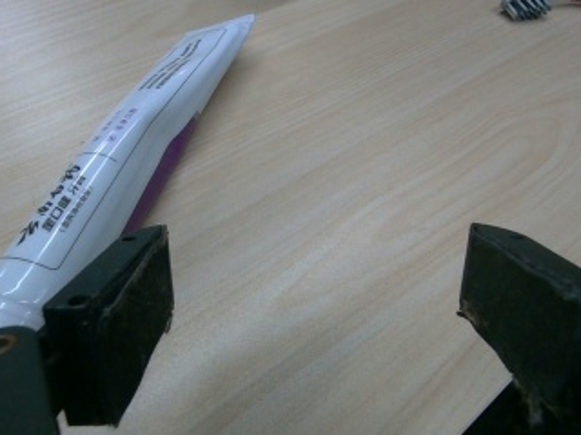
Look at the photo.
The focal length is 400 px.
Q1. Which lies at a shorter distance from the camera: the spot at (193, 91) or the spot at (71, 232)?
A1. spot at (71, 232)

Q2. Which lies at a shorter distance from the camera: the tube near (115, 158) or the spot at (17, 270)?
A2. spot at (17, 270)

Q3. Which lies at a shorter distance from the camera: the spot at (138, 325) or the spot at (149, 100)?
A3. spot at (138, 325)

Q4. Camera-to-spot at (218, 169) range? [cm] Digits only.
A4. 17.6

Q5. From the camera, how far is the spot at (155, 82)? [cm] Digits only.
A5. 16.9

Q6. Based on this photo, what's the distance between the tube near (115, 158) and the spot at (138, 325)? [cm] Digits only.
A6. 8.3

